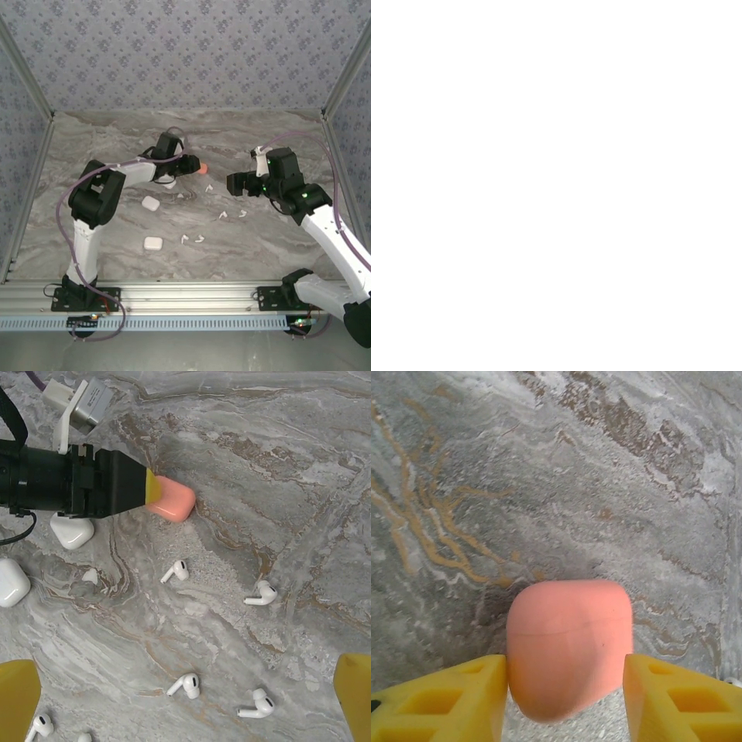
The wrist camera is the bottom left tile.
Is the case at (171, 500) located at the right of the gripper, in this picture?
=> No
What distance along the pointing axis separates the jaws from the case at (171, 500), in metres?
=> Approx. 0.27 metres
